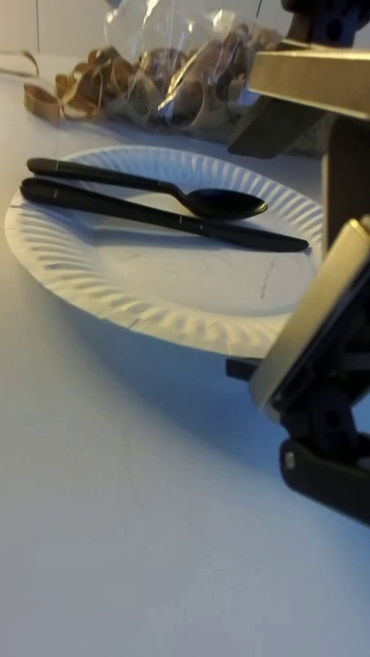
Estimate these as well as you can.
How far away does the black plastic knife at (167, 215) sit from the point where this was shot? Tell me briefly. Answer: Approximately 225 mm.
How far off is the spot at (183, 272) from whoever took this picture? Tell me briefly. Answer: It's 205 mm away.
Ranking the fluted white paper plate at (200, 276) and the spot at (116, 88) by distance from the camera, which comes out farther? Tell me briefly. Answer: The spot at (116, 88) sits farther back.
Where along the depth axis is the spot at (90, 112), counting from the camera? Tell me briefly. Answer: I'd estimate 348 mm.
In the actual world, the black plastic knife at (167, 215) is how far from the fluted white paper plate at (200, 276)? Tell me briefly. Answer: It comes to 47 mm.
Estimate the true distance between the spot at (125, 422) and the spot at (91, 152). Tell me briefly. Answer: 193 mm
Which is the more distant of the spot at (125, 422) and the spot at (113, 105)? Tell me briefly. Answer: That would be the spot at (113, 105).
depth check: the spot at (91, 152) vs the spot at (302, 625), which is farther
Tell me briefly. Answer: The spot at (91, 152).
